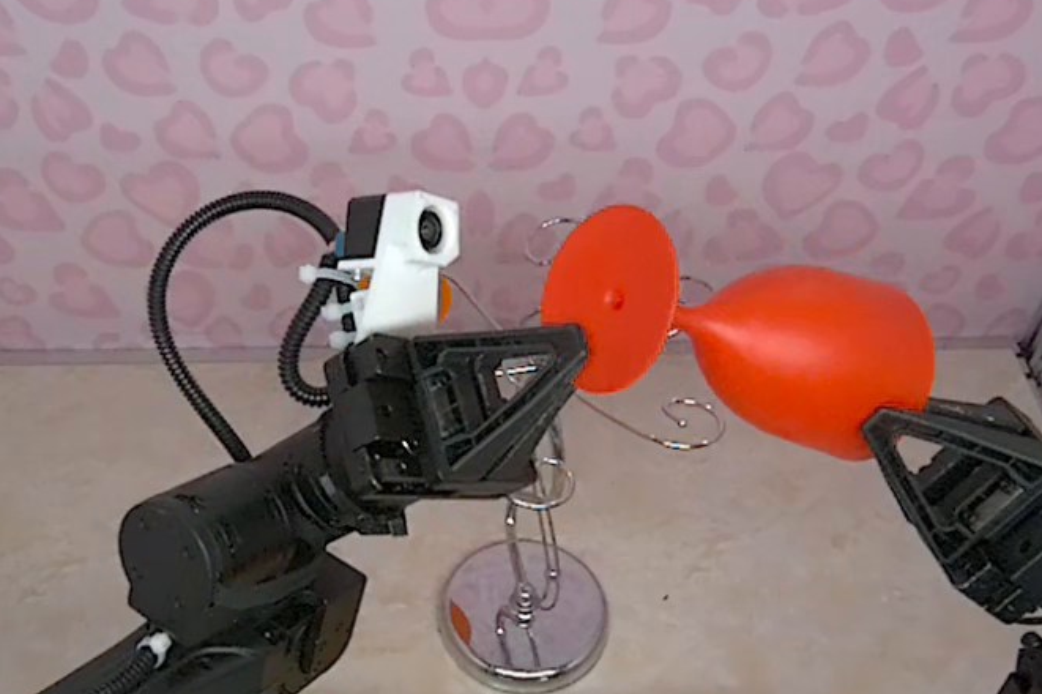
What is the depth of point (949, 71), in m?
1.027
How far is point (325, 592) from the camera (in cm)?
58.3
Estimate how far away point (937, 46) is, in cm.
101.4
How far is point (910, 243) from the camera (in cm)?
116.9
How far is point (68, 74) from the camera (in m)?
1.018
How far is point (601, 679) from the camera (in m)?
0.991
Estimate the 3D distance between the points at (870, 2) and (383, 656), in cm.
68.3
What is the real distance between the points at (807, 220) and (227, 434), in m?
0.720
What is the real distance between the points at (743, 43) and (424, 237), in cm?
60.1
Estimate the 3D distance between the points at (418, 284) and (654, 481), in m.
0.640
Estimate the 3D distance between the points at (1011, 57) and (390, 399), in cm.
79.8
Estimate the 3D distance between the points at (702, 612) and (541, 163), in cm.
43.4
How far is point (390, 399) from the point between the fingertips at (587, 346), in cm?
8.7
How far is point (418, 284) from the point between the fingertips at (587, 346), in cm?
9.2
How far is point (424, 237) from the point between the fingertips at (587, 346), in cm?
10.1
